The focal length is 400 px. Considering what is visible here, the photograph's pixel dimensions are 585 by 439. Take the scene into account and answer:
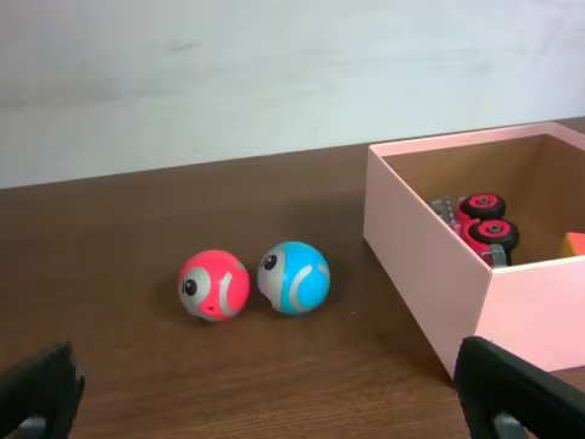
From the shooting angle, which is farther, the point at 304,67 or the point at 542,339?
the point at 304,67

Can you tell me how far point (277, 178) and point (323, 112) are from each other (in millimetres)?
137

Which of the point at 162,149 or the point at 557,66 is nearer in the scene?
the point at 162,149

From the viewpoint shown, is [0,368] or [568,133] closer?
[0,368]

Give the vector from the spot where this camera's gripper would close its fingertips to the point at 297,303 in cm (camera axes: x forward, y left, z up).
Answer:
(21.1, -1.0, -3.0)

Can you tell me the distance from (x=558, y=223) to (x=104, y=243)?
1.585 ft

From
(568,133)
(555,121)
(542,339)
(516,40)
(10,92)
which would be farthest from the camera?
(555,121)

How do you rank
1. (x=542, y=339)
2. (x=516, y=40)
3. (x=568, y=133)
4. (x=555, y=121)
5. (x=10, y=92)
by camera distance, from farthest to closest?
1. (x=555, y=121)
2. (x=516, y=40)
3. (x=10, y=92)
4. (x=568, y=133)
5. (x=542, y=339)

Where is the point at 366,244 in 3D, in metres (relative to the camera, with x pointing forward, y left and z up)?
(0.417, -0.076, -0.026)

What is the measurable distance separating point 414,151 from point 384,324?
0.16 metres

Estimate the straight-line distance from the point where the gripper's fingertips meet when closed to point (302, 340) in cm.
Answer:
22.5

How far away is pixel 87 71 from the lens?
0.52 meters

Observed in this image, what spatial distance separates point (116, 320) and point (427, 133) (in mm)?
543

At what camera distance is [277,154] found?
62.8 centimetres

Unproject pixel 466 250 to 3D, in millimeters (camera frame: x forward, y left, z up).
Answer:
(238, -102, -18)

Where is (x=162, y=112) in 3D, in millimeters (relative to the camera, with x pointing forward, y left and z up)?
(566, 189, 155)

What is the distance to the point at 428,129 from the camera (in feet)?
2.15

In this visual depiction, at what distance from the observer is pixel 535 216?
1.401 feet

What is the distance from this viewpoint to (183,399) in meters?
0.27

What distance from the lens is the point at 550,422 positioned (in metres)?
0.07

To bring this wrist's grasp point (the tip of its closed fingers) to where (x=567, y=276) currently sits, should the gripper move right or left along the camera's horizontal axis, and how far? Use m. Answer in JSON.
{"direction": "right", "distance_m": 0.159}

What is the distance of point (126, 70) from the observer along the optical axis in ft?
1.73

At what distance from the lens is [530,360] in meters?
0.26

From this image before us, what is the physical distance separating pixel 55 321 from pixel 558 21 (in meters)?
0.76

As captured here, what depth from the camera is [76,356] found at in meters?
0.31

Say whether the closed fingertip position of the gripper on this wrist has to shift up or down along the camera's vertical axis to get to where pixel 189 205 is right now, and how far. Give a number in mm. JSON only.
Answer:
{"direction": "up", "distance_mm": 52}

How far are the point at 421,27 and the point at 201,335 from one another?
1.684ft
